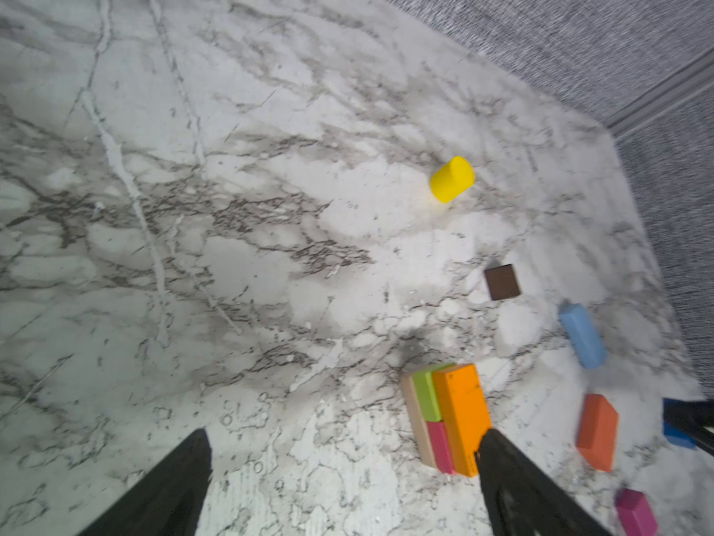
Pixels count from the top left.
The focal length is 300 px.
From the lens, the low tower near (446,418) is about one hundred ninety-two millimetres away.
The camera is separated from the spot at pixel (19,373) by one hundred thirty-one millimetres.
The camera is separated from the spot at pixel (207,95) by two hundred eighteen millimetres.
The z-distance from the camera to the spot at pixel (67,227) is one hundred fifty-six millimetres.
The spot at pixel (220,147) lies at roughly two hundred twelve millimetres from the camera.
